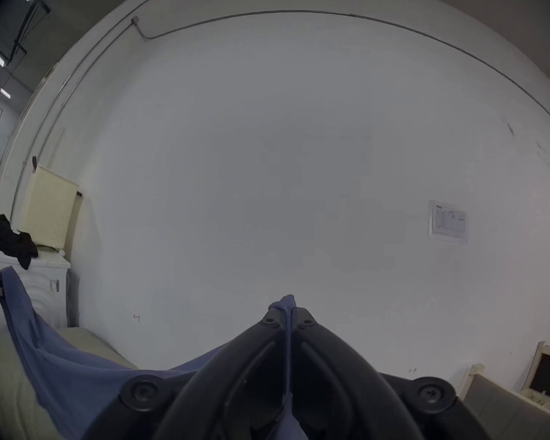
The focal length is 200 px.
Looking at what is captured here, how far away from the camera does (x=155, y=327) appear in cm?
75.3

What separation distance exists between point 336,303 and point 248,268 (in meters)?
0.348

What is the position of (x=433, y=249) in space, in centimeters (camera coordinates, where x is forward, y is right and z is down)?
(64.1, 62.3, 11.7)

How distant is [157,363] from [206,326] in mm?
376

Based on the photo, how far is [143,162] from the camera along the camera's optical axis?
3.173 ft

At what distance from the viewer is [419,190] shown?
700mm

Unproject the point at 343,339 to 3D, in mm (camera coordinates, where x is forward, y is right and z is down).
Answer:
(633, 242, 434)

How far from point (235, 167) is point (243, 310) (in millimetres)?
576

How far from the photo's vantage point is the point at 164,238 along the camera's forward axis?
2.745 ft

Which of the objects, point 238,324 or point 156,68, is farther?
point 156,68

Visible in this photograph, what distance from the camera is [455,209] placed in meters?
0.653

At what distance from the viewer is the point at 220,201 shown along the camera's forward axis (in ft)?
2.709

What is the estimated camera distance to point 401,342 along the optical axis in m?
0.586

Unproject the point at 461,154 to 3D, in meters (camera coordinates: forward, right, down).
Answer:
(0.689, 0.907, -0.329)

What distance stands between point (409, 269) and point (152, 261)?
1.085 metres

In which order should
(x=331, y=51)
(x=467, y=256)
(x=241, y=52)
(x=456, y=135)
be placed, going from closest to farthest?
(x=467, y=256) → (x=456, y=135) → (x=331, y=51) → (x=241, y=52)

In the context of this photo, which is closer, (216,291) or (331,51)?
(216,291)

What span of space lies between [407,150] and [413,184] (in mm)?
164

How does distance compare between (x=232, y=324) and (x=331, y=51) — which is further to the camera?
(x=331, y=51)

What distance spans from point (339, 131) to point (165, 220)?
2.849 ft

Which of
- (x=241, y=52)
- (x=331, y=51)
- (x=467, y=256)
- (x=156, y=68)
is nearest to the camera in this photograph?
(x=467, y=256)

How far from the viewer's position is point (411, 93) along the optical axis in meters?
0.801

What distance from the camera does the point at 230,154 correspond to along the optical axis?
87.0 cm
